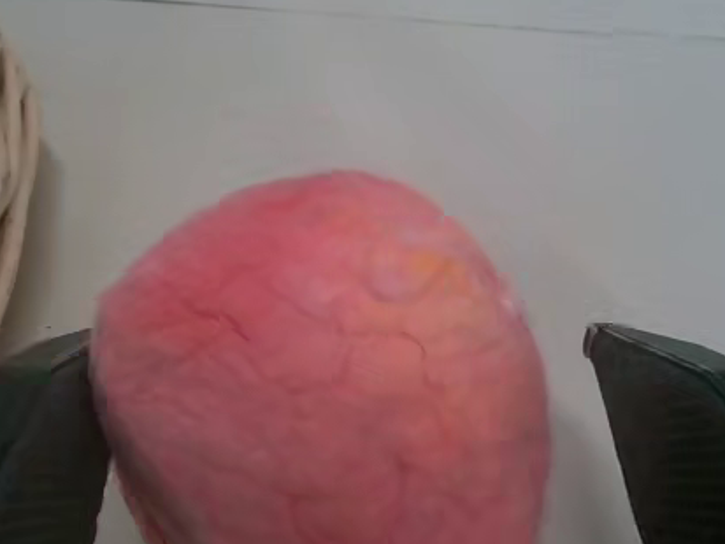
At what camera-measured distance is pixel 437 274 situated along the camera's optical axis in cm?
7.5

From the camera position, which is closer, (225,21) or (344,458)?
(344,458)

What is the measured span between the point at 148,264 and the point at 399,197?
0.100 feet

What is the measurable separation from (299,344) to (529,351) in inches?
1.10

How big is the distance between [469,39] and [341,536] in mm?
163

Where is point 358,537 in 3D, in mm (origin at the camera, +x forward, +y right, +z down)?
(65, 0, 25)

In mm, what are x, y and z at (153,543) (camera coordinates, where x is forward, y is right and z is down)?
(83, -26, 33)

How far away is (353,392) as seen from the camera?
6.7cm

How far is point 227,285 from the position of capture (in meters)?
0.07

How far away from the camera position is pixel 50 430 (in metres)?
0.07

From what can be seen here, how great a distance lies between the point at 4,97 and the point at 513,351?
108 millimetres

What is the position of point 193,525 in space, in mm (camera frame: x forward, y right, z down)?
(69, -17, 26)

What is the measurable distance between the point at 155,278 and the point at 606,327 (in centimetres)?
6.4

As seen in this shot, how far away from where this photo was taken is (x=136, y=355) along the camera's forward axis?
74mm

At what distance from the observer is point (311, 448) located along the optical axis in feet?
0.21

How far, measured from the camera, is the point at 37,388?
6.8 cm

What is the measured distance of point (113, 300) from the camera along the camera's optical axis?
7.9cm

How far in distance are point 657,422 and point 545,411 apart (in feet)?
0.05

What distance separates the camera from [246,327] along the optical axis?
6.9 cm

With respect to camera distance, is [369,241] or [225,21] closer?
[369,241]
